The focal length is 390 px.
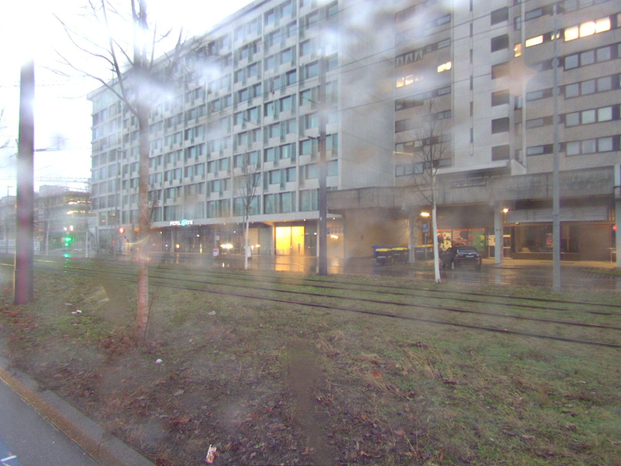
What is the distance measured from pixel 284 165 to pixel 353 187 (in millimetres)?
8916

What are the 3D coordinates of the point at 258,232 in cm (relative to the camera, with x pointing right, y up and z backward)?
(-698, 6, -5170)

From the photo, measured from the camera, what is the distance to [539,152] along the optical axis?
40.9m

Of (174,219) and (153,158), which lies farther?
(153,158)

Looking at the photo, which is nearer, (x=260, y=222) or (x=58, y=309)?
(x=58, y=309)

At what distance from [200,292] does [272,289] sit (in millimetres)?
2259

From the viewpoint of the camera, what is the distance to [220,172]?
5338 cm

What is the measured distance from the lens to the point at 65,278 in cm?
1461

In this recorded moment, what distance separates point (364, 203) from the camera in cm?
3592

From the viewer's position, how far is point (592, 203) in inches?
1310

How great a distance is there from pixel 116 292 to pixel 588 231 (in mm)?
36228

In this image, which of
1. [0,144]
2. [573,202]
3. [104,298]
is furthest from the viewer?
[573,202]

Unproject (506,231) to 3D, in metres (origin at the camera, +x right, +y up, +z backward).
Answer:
(19.43, 0.15, -40.15)

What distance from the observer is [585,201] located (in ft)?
110

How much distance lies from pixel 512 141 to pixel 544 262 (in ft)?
51.8

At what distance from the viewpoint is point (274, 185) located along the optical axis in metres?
47.3

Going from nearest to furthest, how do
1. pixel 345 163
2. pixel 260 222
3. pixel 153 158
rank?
pixel 345 163 → pixel 260 222 → pixel 153 158

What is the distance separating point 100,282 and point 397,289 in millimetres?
9892

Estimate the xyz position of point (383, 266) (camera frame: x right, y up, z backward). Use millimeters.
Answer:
(5892, -2618, -32170)

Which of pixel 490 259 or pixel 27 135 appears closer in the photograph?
pixel 27 135

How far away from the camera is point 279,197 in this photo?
46699 mm

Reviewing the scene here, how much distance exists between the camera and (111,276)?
15569 mm

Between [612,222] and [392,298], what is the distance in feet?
103
